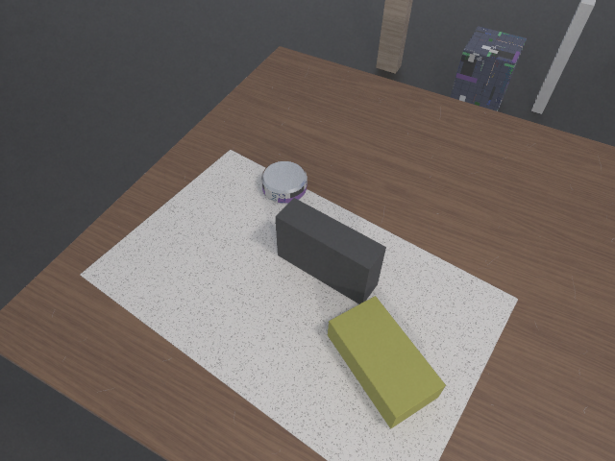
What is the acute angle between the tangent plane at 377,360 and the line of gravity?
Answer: 90 deg
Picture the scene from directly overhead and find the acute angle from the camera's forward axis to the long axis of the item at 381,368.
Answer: 32 deg
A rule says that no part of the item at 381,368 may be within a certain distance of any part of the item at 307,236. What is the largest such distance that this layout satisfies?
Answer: 1.5 cm
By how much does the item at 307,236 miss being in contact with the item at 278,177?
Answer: 7.8 cm
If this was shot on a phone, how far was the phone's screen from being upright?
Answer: 51 deg
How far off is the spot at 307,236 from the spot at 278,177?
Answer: 20.7 cm
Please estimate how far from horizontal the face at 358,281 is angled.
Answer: 90 deg
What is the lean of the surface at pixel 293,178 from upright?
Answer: 90 deg
